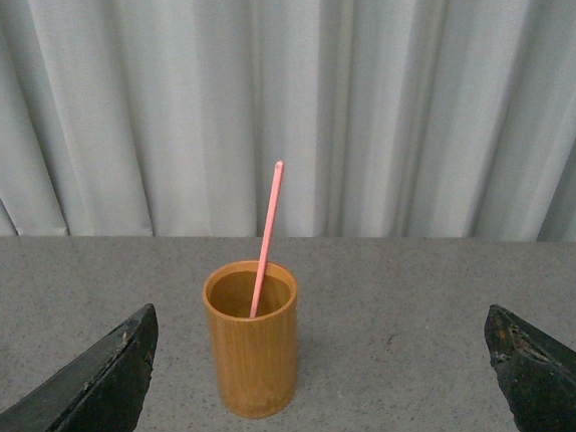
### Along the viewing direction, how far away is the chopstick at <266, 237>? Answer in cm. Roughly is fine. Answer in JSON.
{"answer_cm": 37}

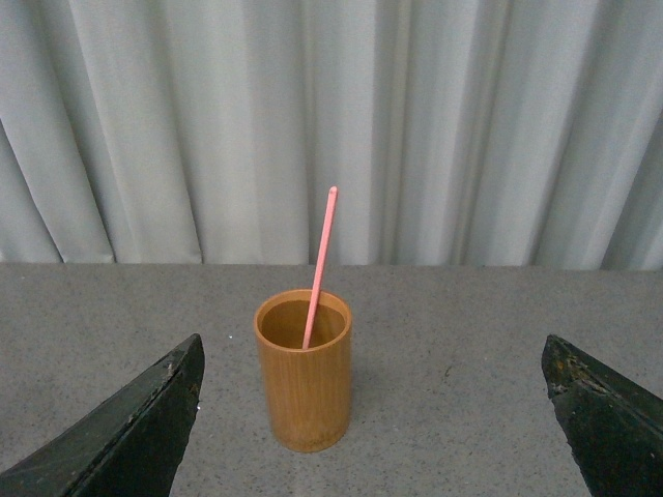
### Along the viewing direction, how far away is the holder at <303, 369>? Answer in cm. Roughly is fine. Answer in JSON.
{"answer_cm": 32}

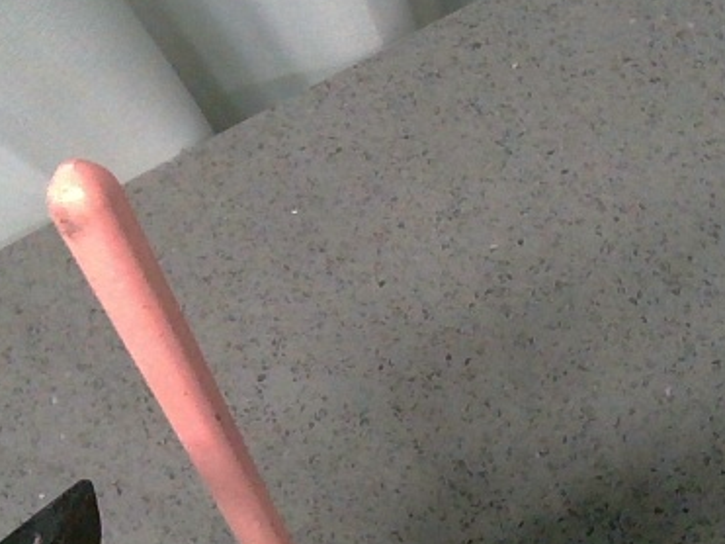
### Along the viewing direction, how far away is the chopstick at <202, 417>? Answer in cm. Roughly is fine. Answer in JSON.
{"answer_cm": 10}

